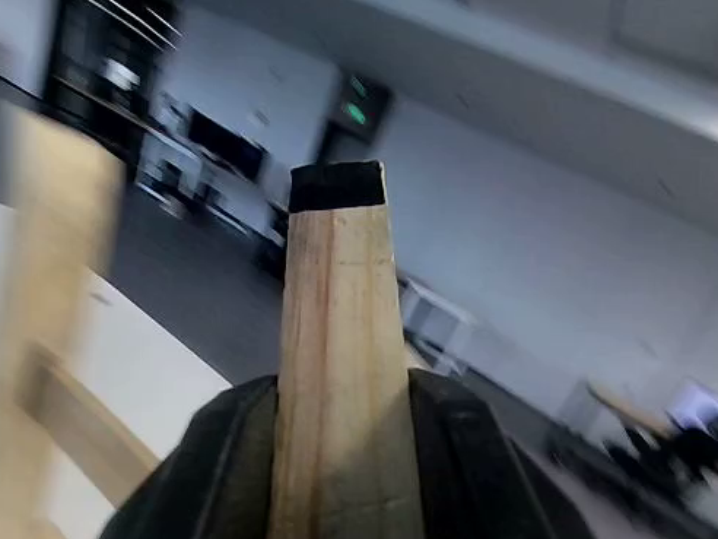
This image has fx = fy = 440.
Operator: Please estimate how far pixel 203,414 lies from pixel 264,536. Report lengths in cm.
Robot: 2.3
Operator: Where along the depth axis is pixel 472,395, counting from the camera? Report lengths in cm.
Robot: 7.9
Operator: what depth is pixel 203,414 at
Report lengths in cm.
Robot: 7.4
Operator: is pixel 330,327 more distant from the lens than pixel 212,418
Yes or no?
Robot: Yes.
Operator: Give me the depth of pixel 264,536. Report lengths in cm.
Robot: 7.0
